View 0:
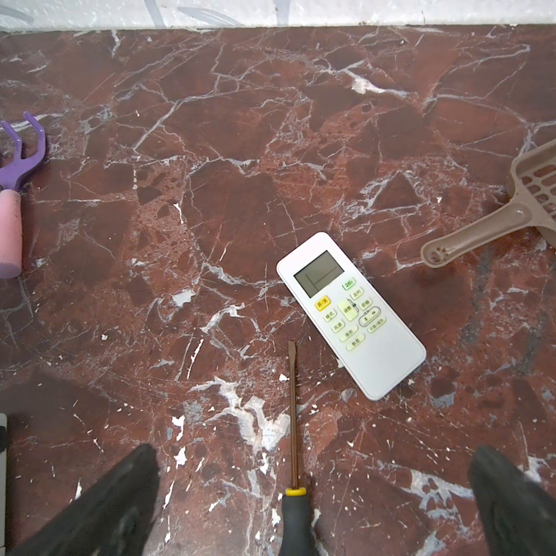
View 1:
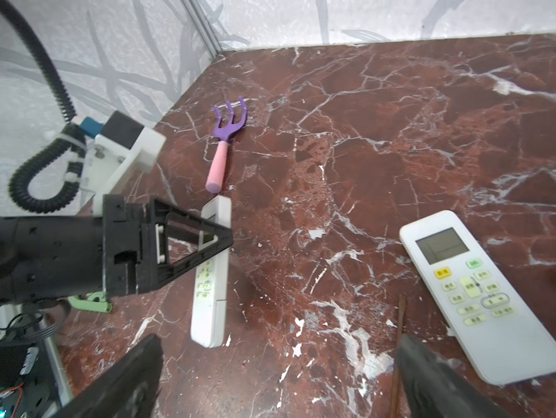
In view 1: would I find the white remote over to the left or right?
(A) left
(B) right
B
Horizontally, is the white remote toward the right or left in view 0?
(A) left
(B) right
B
